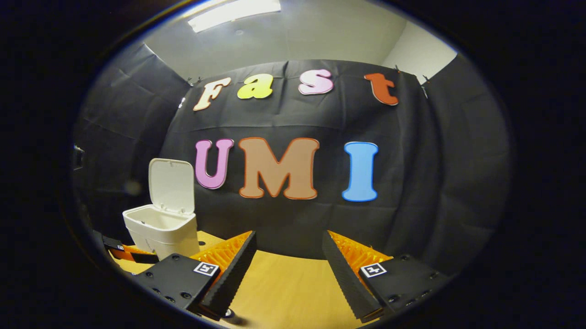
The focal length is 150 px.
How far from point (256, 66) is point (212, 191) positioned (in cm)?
102.9

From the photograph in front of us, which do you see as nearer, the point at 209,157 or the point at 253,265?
the point at 253,265

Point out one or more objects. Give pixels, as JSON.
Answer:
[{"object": "bin", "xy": [160, 228]}]

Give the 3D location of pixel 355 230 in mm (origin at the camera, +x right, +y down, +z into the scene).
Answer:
(289, 253, 566)

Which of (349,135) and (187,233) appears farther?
(349,135)

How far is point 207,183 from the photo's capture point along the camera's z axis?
708 millimetres

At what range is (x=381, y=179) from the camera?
1.805 ft

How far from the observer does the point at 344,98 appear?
1.986 ft

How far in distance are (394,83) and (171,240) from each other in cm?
130.0

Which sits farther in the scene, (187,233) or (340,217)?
(340,217)

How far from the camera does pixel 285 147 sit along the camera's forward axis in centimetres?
62.6

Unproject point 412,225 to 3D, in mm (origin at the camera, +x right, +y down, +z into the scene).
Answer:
(590, 255, 503)

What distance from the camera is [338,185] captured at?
0.587m

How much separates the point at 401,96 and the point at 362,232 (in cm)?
86.6

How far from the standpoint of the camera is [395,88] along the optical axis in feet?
1.862

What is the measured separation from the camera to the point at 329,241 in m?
0.128

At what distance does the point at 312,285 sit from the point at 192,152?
0.961 meters

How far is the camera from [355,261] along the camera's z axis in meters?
0.084
